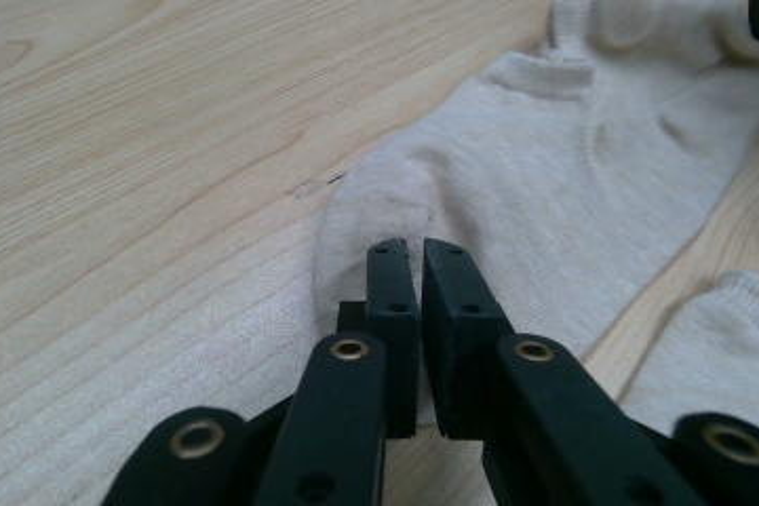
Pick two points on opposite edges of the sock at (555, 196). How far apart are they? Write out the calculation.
Real size ≈ 8.7 cm
Endpoints: (464, 84), (635, 295)
Apparent size = √((635 - 464)² + (295 - 84)²) = 272 px
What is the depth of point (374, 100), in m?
0.15
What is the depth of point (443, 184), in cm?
11.4
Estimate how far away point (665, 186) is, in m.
0.14
